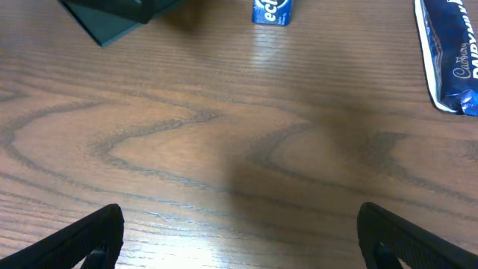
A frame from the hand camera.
sideways alignment to the dark blue chocolate bar wrapper at (444, 23) (centimetres) ... 18 to the right
gripper lateral delta to the small blue packet at (278, 12) (centimetres) ... 4 to the right
end effector to the dark blue chocolate bar wrapper at (444, 23) axial (centimetres) ... 16
gripper approach distance the small blue packet at (278, 12) (centimetres) ... 19
Image up/down needed from the tool axis for the dark blue chocolate bar wrapper at (444, 23) ... up
